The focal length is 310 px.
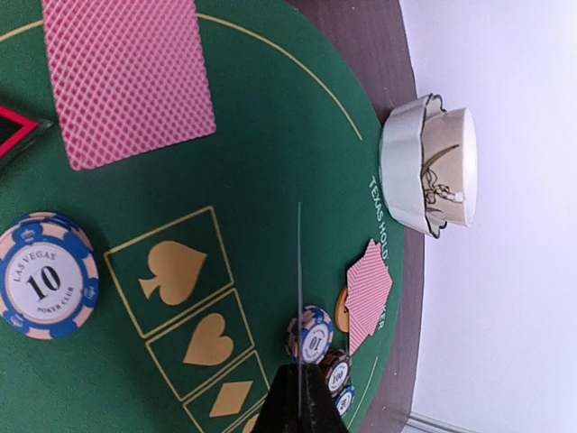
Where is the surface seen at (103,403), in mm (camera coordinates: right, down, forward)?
(-84, 84, 100)

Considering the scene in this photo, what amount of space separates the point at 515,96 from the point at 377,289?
277 millimetres

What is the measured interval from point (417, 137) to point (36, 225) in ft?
0.79

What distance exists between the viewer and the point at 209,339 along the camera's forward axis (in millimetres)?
144

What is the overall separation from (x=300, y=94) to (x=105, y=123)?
118 mm

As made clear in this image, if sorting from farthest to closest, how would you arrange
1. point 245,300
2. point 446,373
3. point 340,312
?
point 446,373
point 340,312
point 245,300

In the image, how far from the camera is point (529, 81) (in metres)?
0.26

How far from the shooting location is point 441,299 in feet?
1.43

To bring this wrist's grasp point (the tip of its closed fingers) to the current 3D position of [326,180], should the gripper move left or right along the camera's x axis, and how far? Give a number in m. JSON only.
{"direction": "right", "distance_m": 0.021}

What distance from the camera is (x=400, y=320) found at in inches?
14.29

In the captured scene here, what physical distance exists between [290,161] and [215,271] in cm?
7.6

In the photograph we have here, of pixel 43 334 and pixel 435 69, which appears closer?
pixel 43 334

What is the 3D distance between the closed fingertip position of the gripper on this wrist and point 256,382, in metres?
0.10

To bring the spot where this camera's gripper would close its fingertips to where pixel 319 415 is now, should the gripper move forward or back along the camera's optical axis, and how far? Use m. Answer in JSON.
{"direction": "back", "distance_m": 0.029}

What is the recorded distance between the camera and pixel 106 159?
100 millimetres

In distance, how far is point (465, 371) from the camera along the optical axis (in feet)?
1.46

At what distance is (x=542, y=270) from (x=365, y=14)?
38.4 centimetres

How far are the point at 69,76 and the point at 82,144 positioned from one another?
0.03 m

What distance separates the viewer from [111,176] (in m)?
0.10

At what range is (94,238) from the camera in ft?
0.33

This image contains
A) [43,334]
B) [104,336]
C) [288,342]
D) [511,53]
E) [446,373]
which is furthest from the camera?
[446,373]

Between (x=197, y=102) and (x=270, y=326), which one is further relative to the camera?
(x=270, y=326)

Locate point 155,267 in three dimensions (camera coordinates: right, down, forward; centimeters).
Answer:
(-5.8, 2.3, 12.0)

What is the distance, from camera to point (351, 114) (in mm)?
222

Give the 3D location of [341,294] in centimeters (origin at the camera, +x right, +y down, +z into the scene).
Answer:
(3.8, 6.3, 23.2)

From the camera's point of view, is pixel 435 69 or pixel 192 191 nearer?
pixel 192 191

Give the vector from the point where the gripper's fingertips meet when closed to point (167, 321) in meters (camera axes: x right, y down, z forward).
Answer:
(-0.059, -0.006, 0.033)
